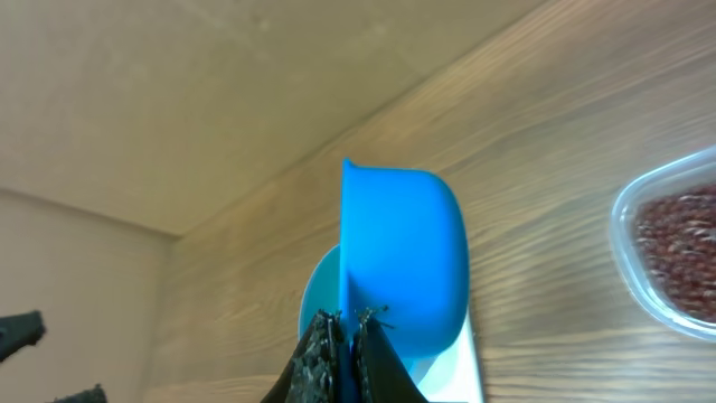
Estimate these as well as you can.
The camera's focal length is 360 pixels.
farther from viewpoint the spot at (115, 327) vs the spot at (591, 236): The spot at (115, 327).
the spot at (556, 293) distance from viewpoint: 0.333 metres.
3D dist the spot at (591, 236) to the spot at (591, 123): 0.115 metres.
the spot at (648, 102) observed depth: 0.328 metres.
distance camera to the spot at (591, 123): 0.357 metres.
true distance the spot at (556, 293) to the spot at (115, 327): 0.965 metres.
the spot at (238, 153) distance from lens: 0.679 metres.
